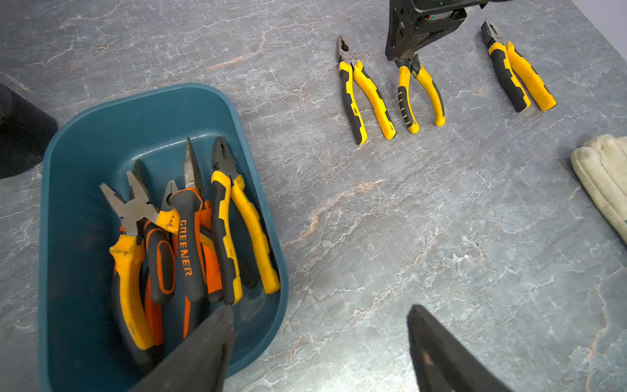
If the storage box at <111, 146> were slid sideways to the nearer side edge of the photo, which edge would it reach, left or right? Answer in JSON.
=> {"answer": "left"}
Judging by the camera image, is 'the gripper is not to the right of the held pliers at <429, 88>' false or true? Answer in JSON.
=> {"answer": "true"}
